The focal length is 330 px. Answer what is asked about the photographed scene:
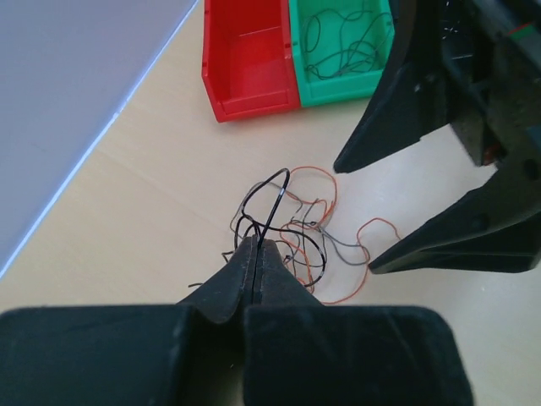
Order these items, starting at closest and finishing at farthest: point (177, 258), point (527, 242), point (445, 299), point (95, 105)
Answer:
1. point (527, 242)
2. point (445, 299)
3. point (177, 258)
4. point (95, 105)

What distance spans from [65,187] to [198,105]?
25.5cm

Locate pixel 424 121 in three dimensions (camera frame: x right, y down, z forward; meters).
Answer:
(0.095, -0.054, 0.206)

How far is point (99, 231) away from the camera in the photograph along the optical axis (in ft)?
1.616

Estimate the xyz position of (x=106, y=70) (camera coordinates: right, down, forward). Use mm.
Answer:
(-258, -212, 508)

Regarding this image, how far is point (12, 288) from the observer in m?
0.500

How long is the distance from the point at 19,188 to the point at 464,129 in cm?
56.4

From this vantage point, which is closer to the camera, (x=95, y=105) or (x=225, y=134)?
(x=225, y=134)

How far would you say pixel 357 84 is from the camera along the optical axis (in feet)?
1.368

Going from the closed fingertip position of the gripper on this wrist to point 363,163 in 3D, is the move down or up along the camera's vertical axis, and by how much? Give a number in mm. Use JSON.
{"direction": "up", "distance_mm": 46}

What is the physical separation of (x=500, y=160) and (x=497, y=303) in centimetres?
24.1

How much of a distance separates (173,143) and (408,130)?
1.259ft

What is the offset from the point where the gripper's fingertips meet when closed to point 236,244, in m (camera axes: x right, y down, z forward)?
(-0.042, 0.031, 0.285)

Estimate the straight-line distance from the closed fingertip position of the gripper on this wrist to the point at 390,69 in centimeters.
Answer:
12.0

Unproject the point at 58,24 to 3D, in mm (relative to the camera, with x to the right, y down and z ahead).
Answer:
(-277, -238, 424)

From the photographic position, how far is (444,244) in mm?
150

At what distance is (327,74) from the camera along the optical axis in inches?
18.59

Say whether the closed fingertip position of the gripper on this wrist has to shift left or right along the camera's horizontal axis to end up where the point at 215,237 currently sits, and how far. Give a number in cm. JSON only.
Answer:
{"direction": "left", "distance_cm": 7.2}

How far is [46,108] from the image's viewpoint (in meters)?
0.459

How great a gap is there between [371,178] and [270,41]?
0.273 metres

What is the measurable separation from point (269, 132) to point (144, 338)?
0.456 m

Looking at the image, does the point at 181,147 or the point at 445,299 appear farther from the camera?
the point at 181,147

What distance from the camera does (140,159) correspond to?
0.513 meters

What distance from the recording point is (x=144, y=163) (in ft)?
1.668

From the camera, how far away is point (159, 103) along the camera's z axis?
536mm

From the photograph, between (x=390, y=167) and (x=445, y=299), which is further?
(x=390, y=167)

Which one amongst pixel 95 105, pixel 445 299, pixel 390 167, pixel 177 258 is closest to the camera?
pixel 445 299
